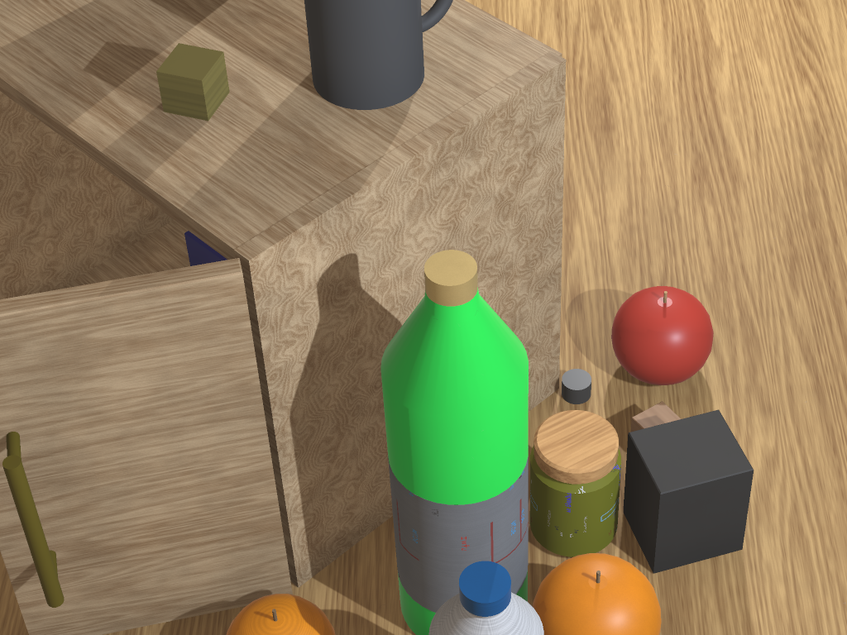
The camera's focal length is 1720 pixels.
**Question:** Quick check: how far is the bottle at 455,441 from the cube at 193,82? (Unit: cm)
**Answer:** 27.5

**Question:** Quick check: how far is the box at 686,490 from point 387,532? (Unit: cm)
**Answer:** 22.3

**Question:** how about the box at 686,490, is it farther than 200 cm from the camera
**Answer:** no

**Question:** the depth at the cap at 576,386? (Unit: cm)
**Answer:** 130.2

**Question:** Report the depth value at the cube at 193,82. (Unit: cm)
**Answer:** 105.9

